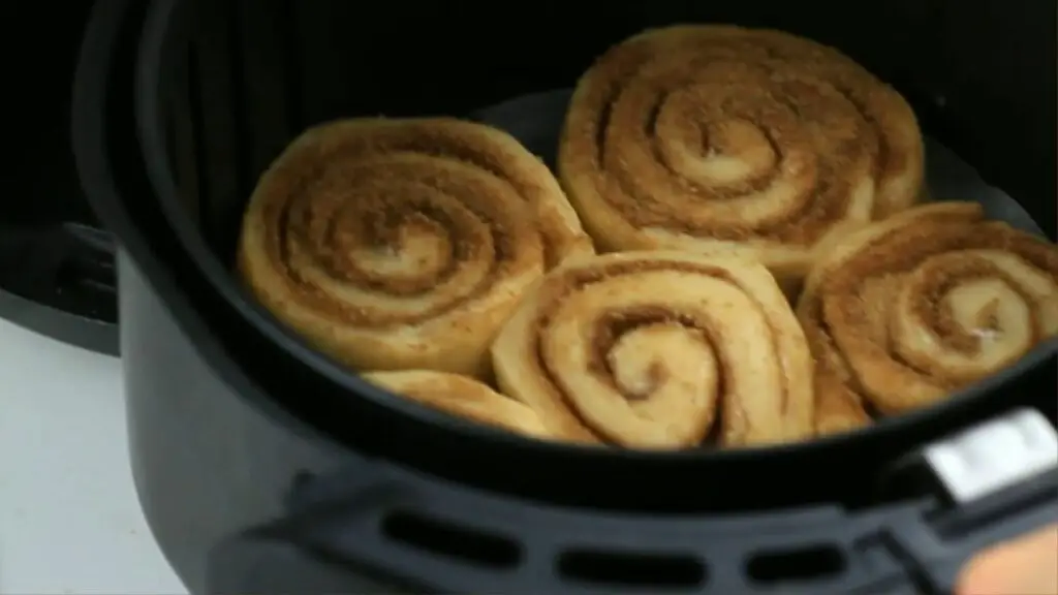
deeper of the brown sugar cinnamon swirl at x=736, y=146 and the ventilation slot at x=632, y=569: brown sugar cinnamon swirl
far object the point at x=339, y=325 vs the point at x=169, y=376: point at x=339, y=325
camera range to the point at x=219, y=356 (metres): 0.381
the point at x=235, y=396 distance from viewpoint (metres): 0.376
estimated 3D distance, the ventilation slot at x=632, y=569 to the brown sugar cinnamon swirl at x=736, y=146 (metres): 0.166
